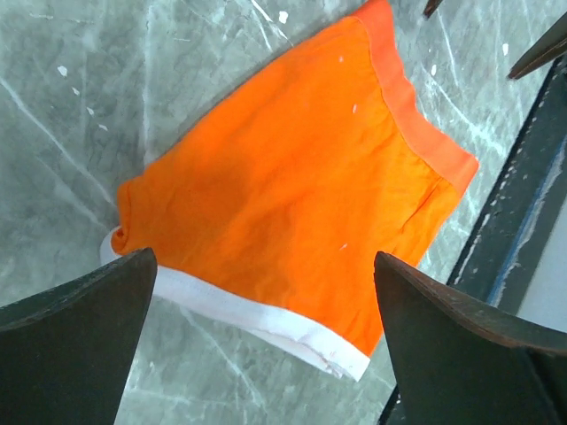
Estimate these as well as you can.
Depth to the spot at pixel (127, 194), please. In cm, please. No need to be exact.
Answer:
18 cm, roughly.
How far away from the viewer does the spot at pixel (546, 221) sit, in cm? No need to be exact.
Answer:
Roughly 42 cm.
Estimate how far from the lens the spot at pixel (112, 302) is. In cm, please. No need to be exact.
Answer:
11 cm, roughly.
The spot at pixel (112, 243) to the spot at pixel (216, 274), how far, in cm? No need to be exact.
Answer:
Around 5 cm.
